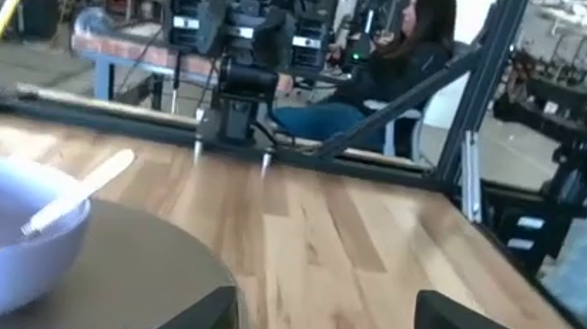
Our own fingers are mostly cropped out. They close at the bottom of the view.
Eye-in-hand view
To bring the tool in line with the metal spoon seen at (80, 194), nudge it left.
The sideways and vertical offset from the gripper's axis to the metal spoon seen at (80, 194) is 6.6 inches to the left and 1.3 inches down.
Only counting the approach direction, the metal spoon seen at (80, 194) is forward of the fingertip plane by 9.1 inches.
